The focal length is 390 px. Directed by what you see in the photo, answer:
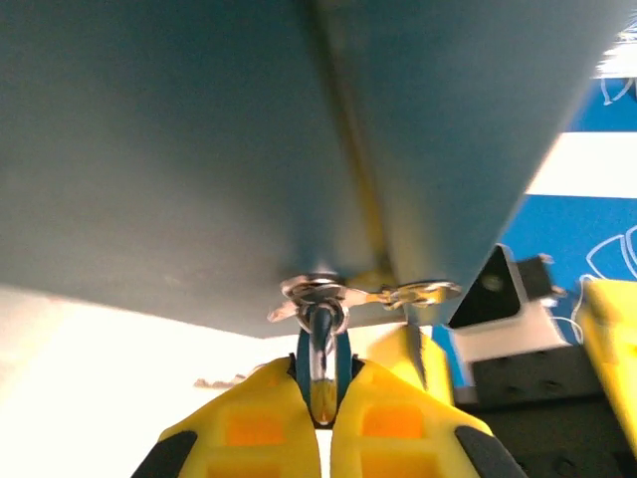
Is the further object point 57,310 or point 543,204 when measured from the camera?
point 543,204

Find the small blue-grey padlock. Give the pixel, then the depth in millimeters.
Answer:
(302, 364), 82 millimeters

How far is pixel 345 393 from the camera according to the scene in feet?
0.245

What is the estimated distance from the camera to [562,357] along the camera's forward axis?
0.170 meters

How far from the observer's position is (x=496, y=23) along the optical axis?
0.033 metres

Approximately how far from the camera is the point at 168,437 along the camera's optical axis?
0.200 ft

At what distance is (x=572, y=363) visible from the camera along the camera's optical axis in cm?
16.6

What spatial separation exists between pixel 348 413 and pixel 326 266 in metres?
0.027

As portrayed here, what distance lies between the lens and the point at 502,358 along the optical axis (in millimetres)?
184

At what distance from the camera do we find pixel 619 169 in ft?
2.040

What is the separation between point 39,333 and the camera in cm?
9.7

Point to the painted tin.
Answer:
[199,149]

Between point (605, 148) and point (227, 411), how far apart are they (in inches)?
30.12

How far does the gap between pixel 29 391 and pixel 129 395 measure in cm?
4.0

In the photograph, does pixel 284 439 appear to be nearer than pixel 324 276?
Yes

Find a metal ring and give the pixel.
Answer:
[317,295]

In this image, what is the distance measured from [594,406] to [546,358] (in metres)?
0.025

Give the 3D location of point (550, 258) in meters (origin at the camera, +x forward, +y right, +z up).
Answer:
(0.615, 0.367, -0.032)

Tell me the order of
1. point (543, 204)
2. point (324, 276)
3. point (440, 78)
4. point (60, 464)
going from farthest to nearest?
point (543, 204)
point (60, 464)
point (324, 276)
point (440, 78)

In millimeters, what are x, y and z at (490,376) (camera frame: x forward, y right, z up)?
(181, 79, -64)
